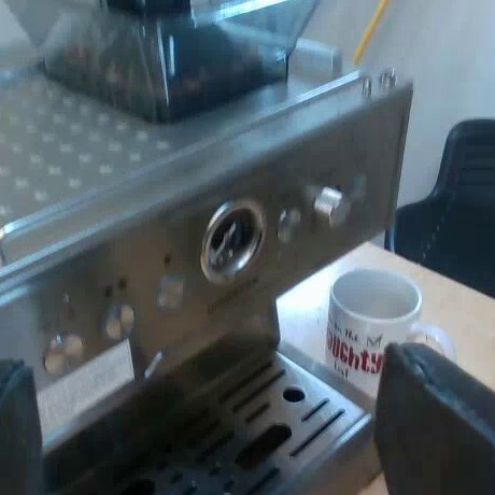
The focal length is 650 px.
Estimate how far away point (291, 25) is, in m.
0.384
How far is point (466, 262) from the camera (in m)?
1.090
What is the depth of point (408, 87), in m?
0.387
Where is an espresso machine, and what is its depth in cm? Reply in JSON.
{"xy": [160, 248], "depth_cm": 29.9}
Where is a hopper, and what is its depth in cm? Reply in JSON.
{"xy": [160, 43], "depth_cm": 33.7}
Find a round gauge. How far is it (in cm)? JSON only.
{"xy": [232, 239], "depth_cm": 33.4}
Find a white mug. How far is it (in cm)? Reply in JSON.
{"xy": [373, 328], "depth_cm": 56.9}
